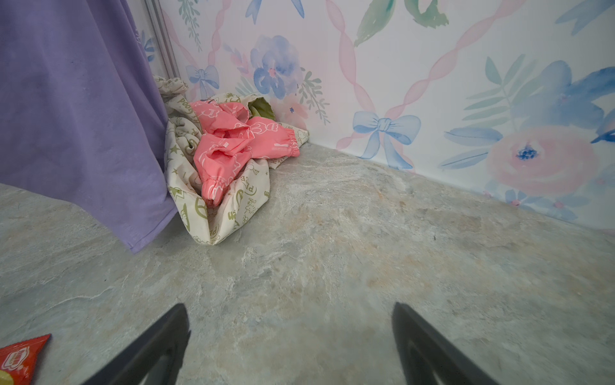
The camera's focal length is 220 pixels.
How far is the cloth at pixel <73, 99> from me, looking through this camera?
It's about 0.210 m away.

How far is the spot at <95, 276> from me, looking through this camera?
It's about 0.304 m away.

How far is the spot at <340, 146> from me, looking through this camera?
It's about 0.572 m away.

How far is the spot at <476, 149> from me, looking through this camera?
It's about 0.427 m away.

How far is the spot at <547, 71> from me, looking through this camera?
It's about 0.332 m away.

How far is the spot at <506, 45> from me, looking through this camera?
It's about 0.339 m away.

